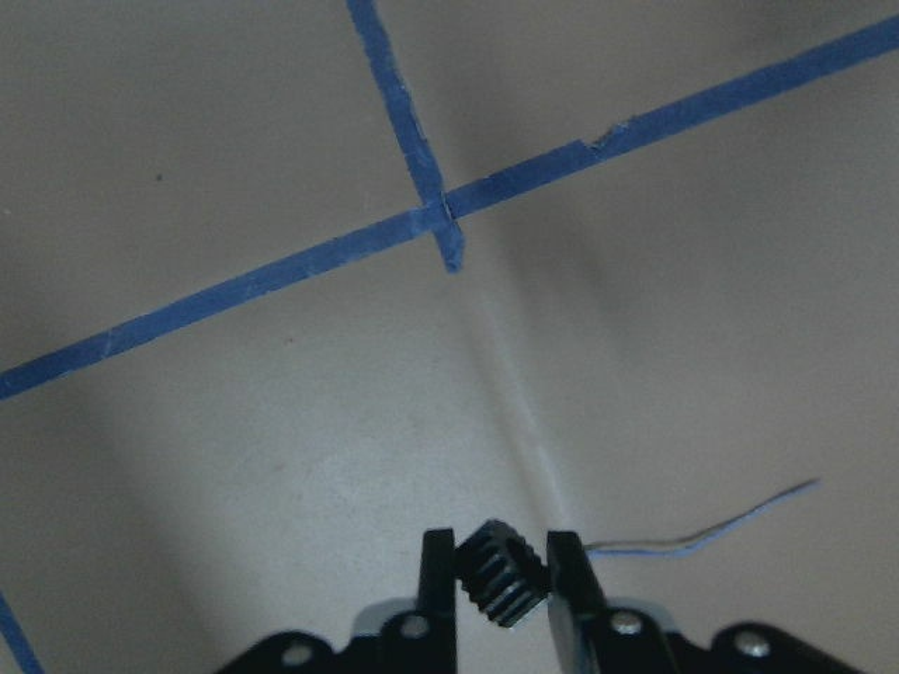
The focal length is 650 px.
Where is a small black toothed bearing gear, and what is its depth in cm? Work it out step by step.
Pixel: (503, 576)
Opposite edges: (469, 536), (531, 609)
Apparent size = √((531 - 469)² + (609 - 536)²) = 96 px
Real size ≈ 2.1 cm
Distance from the camera = focal length × real size / apparent size = 650 × 2.1 / 96 = 14.2 cm
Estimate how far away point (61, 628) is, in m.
0.282
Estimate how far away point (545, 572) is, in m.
0.152
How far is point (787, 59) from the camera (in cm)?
21.6
